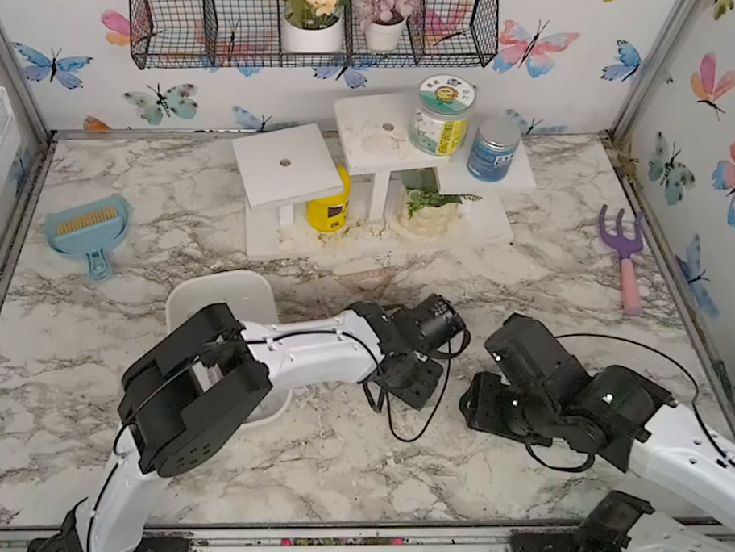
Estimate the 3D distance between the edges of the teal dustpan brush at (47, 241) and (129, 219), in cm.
14.3
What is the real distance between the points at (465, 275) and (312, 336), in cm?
51.9
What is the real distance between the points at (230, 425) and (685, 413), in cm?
40.3
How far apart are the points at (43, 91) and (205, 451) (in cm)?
88.9
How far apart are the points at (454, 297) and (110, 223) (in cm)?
61.0
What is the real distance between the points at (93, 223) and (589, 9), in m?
0.939
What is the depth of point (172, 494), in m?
0.816
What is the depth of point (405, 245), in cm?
106.0
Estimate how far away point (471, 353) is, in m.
0.940
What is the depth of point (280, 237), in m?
1.062
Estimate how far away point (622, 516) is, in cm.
67.1
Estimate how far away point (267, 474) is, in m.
0.832
